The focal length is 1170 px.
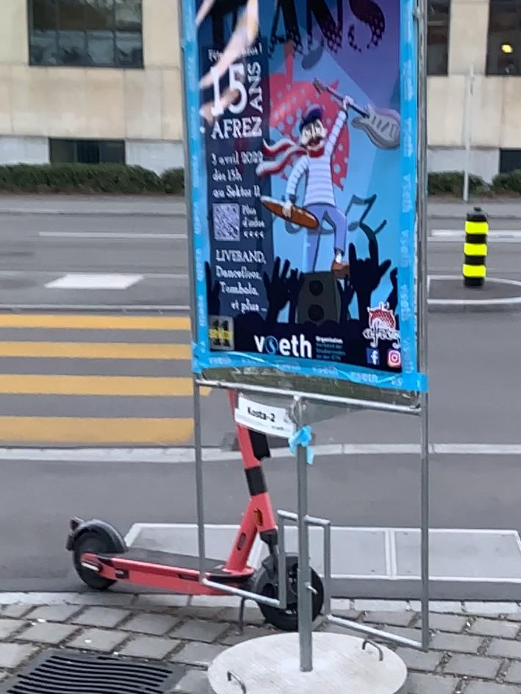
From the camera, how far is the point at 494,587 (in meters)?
4.52

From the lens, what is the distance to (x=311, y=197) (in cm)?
339

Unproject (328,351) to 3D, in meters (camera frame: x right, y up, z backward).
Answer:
(0.20, -0.01, -3.42)

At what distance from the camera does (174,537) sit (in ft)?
15.3

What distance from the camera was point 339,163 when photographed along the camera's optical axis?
130 inches

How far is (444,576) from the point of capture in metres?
4.64

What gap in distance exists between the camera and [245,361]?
3651 millimetres

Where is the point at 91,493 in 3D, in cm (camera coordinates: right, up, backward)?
(-67, -58, -468)

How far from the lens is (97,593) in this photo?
4.57 metres

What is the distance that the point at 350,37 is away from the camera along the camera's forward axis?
3.22 meters

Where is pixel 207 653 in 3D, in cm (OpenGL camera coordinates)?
(-18, -102, -389)

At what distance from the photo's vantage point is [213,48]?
3.58 metres
